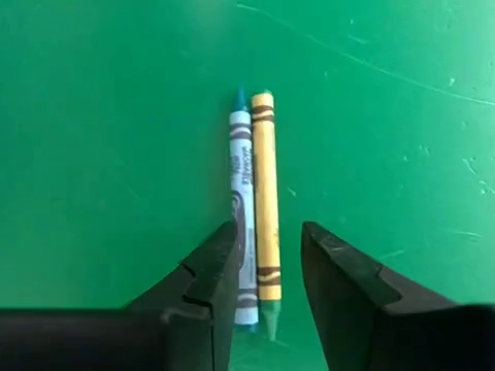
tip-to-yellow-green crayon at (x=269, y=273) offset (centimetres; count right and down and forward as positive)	(-0.2, 1.5, 0.3)
